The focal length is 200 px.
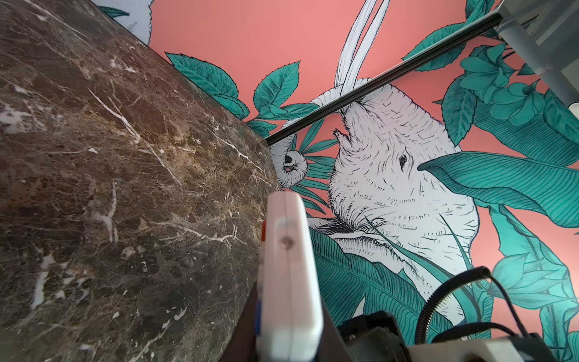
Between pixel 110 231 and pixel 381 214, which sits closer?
pixel 110 231

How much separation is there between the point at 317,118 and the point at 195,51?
552 millimetres

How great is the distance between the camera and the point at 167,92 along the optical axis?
414 millimetres

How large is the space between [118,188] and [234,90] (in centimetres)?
47.8

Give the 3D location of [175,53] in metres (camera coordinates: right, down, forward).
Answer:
(-0.257, -0.270, 0.484)

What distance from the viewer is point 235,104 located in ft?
2.304

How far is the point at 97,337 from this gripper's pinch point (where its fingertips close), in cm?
21.7

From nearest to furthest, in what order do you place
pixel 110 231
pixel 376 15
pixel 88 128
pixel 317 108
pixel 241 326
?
pixel 241 326
pixel 110 231
pixel 88 128
pixel 376 15
pixel 317 108

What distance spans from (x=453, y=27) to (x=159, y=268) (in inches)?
42.89

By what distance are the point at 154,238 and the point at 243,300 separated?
0.681ft

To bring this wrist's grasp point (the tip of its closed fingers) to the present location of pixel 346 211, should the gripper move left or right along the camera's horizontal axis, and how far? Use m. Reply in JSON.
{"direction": "right", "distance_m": 0.253}

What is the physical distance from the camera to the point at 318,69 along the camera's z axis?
0.696 metres

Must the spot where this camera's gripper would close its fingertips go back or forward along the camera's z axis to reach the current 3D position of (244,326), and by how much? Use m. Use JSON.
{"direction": "back", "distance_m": 0.027}

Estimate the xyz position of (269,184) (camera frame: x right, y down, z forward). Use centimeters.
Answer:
(-5.1, 3.5, 74.6)

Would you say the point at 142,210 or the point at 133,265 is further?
the point at 142,210

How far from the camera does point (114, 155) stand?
10.51 inches

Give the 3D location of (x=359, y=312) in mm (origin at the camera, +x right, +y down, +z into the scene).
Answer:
(275, 464, 729)

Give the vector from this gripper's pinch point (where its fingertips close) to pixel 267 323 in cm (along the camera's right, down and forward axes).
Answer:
(-0.3, -1.6, -4.4)

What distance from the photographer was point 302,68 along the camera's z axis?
66.6 centimetres

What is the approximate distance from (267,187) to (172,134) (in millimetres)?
381

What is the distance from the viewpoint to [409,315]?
676 millimetres

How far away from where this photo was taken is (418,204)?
2.367 ft

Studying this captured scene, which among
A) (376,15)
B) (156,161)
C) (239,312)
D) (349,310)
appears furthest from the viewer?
(349,310)

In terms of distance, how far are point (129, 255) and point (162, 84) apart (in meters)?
0.311

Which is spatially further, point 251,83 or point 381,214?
point 381,214

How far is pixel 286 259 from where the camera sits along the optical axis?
6.0 centimetres

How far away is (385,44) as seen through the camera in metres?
0.698
